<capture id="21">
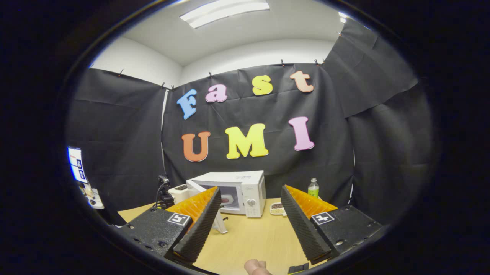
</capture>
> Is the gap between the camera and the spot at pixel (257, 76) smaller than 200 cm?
Yes.
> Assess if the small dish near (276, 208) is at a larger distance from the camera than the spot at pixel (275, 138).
No.
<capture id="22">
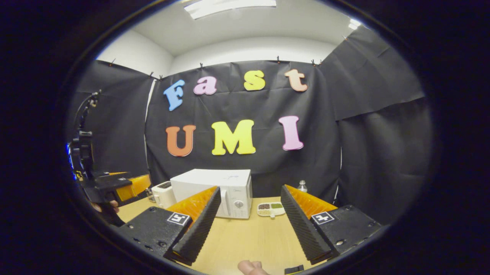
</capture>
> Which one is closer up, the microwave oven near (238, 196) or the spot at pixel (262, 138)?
microwave oven near (238, 196)
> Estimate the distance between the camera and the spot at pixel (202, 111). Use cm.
96.2
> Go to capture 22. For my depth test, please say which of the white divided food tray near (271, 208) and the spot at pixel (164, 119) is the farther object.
spot at pixel (164, 119)
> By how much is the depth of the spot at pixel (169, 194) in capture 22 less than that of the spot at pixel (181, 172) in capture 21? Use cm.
49.5
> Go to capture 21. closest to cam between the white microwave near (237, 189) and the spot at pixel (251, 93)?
white microwave near (237, 189)
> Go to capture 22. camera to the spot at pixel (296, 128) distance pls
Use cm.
87.5
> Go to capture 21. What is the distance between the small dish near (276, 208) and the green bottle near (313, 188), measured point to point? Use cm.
25.0
